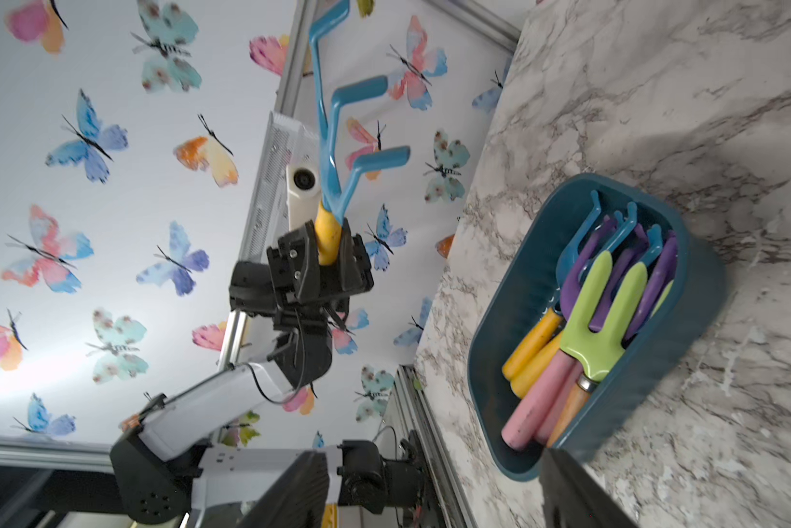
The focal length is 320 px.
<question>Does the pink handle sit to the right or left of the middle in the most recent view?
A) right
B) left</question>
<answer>A</answer>
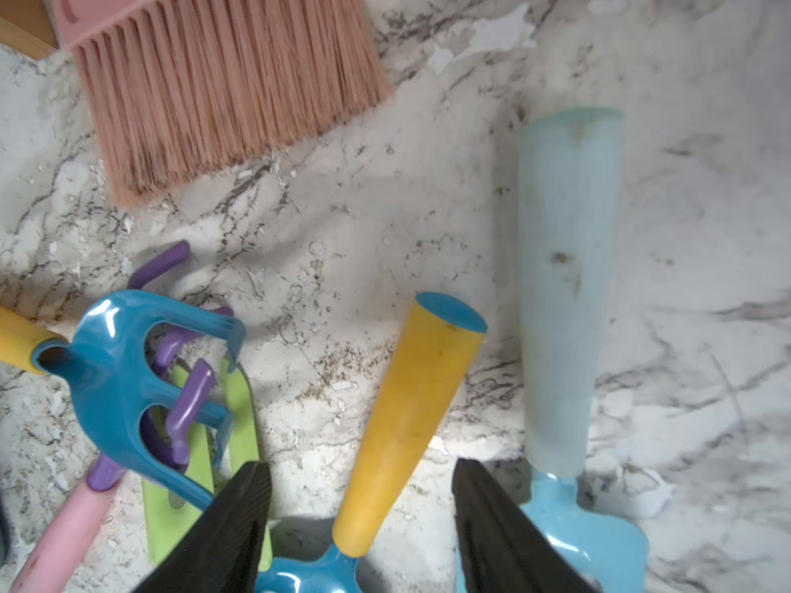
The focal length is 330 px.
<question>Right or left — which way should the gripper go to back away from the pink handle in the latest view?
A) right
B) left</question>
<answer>A</answer>
